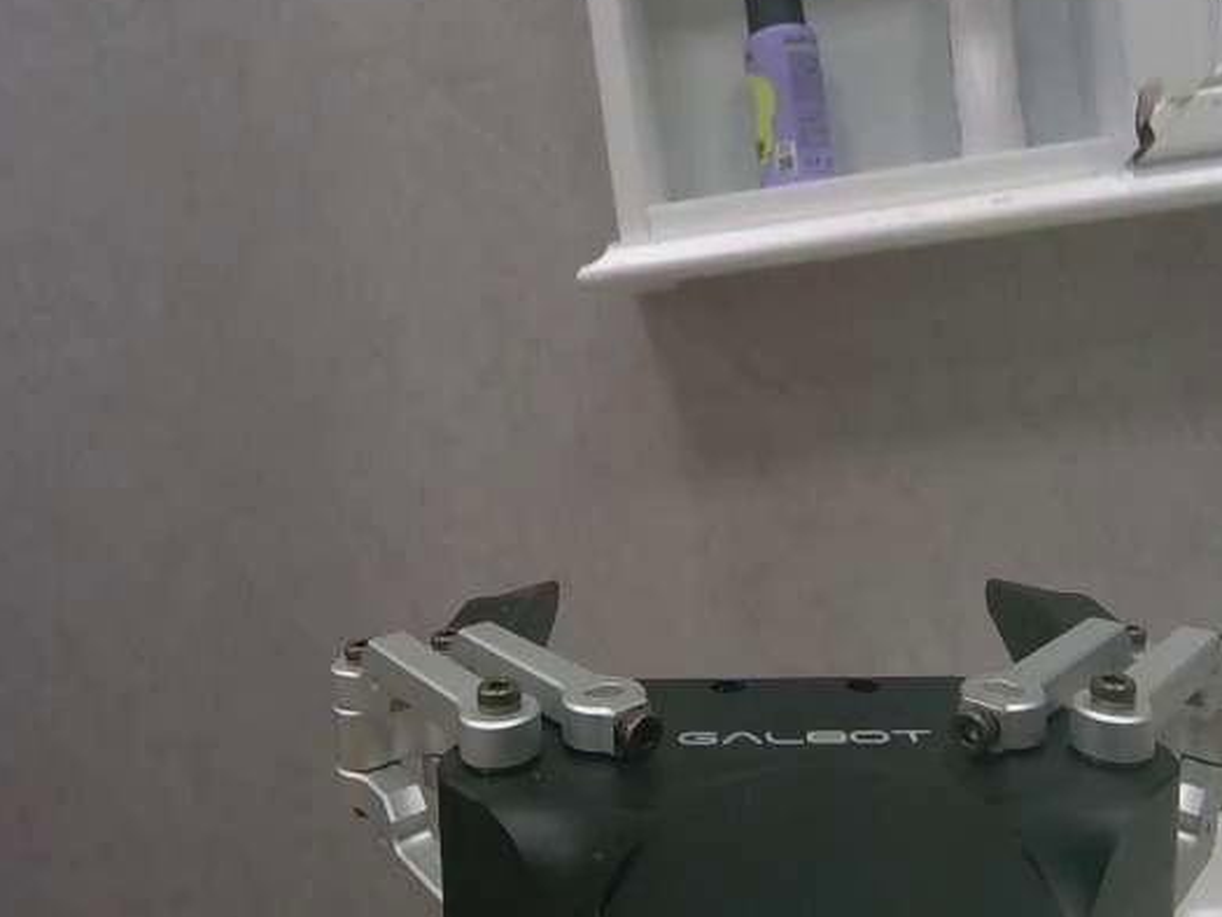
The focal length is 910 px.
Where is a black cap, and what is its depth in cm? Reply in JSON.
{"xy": [773, 3], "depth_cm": 52.1}
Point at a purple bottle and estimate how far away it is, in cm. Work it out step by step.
Position in the image: (782, 59)
Edge pixels: (750, 85), (822, 76)
Apparent span = sqrt((822 - 750)^2 + (85 - 76)^2) = 73 px
True span: about 4.2 cm
Distance from the camera = focal length * true span / apparent span = 910 * 4.2 / 73 = 52.4 cm
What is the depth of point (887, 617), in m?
0.59
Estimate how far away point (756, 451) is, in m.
0.60
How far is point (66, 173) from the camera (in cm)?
65.3
